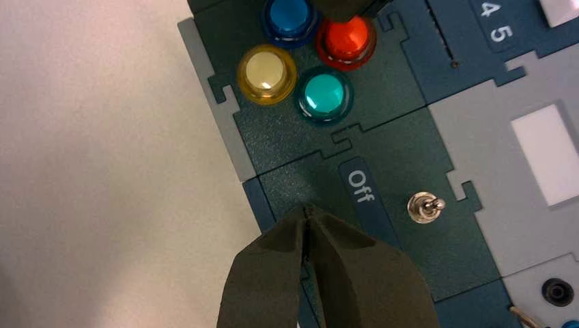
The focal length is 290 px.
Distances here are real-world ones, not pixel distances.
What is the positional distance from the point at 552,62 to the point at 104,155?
0.323 metres

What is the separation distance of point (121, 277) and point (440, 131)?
27.5 cm

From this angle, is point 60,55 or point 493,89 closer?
point 493,89

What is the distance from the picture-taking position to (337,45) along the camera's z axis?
5.89 inches

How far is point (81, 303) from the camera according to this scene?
257mm

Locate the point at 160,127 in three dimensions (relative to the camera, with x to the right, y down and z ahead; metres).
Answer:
(-0.112, -0.033, 0.255)

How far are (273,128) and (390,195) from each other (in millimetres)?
72

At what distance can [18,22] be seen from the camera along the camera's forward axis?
267 millimetres

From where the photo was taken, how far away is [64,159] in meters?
0.261

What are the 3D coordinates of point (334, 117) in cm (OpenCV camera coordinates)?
(2.5, -2.5, 15.4)

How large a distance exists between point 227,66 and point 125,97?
14.6 cm

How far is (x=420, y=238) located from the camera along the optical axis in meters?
0.154

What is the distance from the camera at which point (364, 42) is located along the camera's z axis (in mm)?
150

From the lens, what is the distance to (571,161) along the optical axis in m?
0.149

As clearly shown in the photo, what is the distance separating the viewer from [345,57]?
153mm

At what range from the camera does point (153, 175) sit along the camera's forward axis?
0.834 feet

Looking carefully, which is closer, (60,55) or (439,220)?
(439,220)

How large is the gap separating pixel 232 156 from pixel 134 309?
0.630ft

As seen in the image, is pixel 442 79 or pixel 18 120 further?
pixel 18 120

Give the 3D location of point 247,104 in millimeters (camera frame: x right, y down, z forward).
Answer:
(-22, -33, 161)

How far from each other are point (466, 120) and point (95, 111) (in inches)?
11.40
